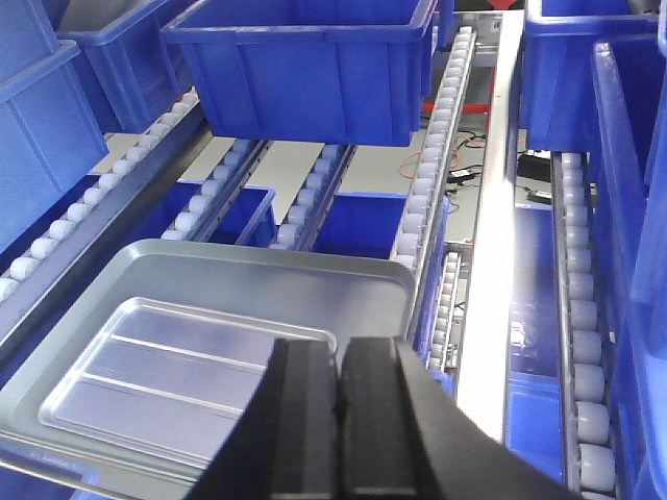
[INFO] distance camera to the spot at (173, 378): 0.452 m
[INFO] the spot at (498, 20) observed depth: 1.034 m
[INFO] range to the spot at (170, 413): 0.427 m
